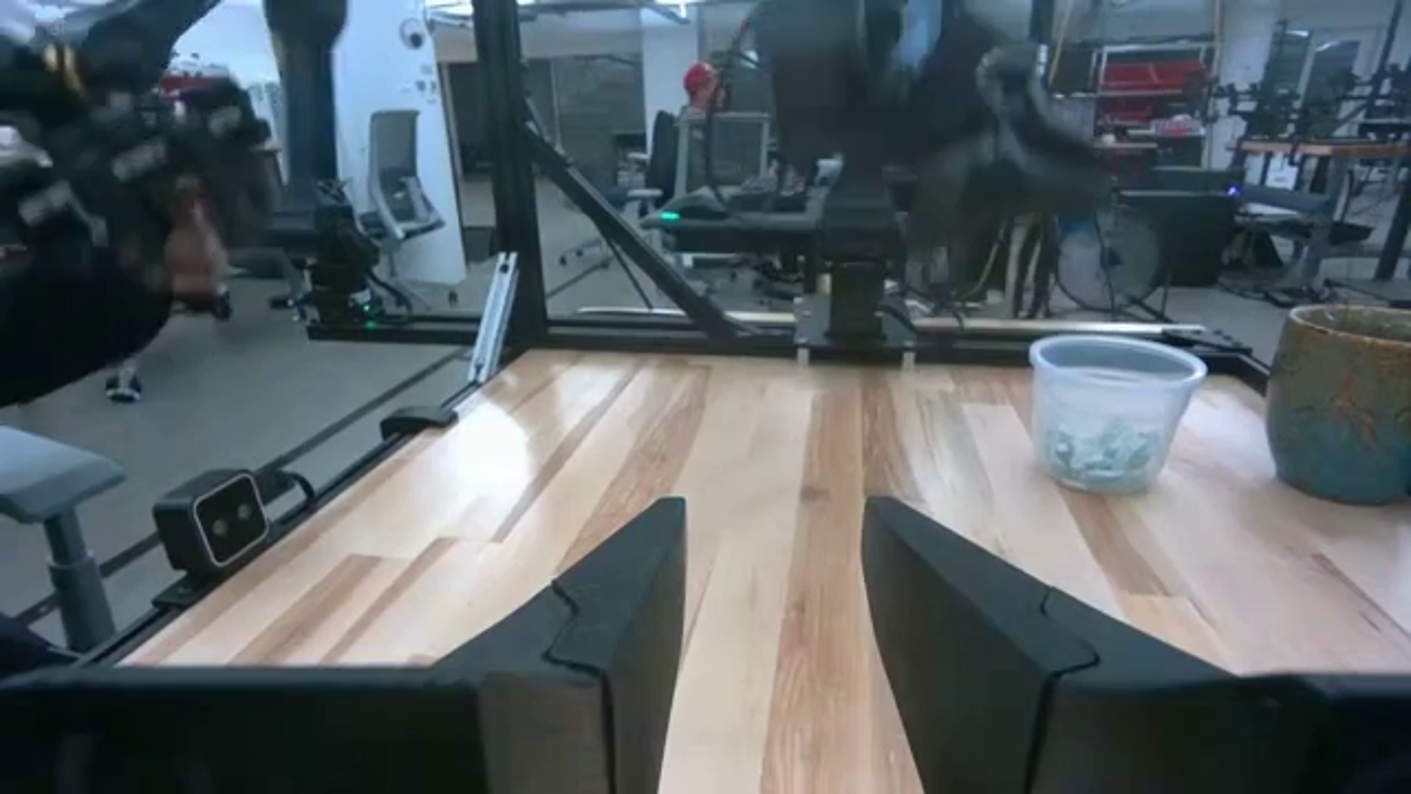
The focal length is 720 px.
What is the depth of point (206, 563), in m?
0.40
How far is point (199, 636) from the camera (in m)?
0.37
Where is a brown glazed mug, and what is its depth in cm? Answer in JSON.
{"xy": [1339, 382], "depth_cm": 44.5}
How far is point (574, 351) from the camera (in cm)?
80.3
